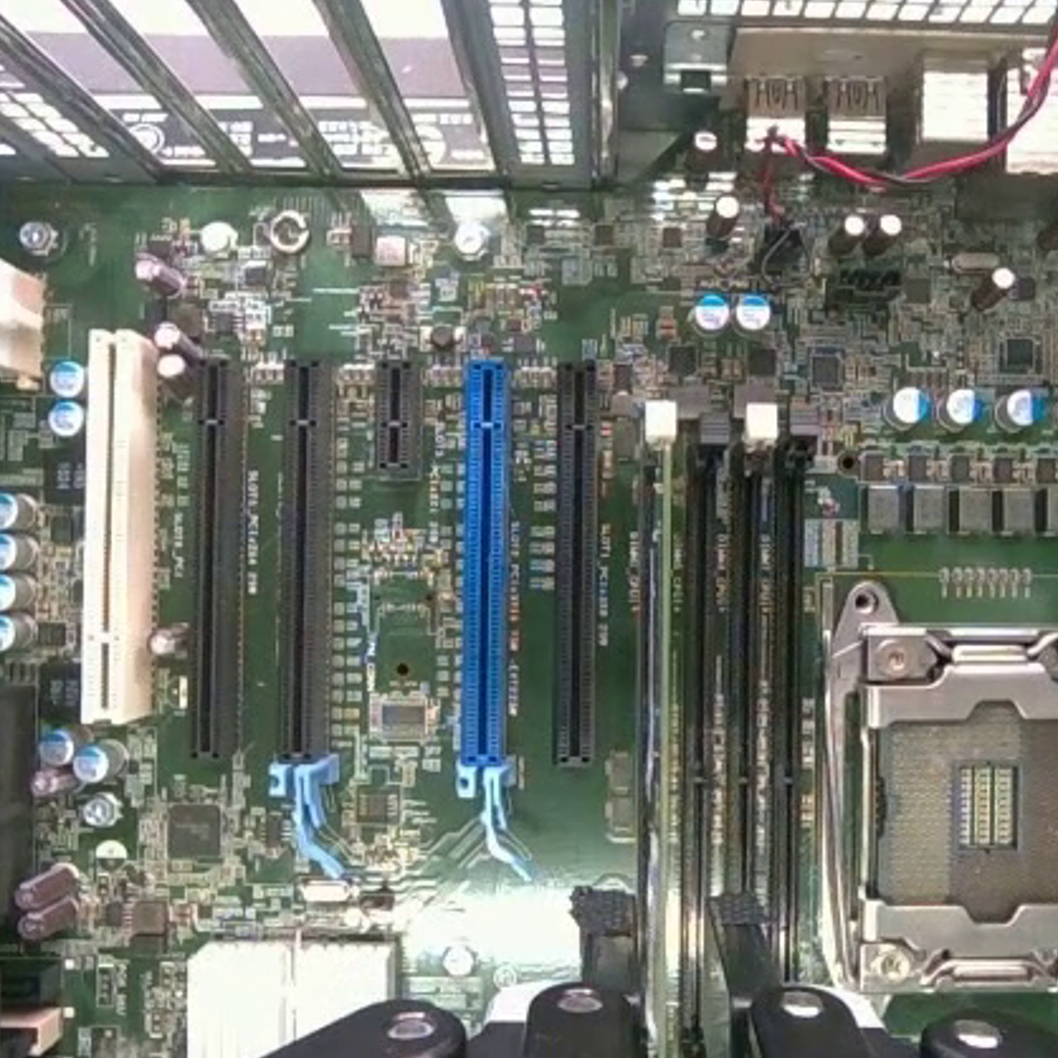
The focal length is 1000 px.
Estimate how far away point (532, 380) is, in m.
0.234
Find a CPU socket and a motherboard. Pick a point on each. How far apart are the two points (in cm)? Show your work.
CPU socket: at (990, 844), depth ~ 23.2 cm
Motherboard: at (866, 565), depth ~ 23.5 cm
Offset in the image plane ~ 7.1 cm
Depth offset = 23.5 - 23.2 = 0.3 cm
Distance = sqrt(offset in the image plane**2 + depth offset**2) = sqrt(7.1**2 + 0.3**2) = 7.1 cm
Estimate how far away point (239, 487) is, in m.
0.230
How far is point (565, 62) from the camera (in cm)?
17.6
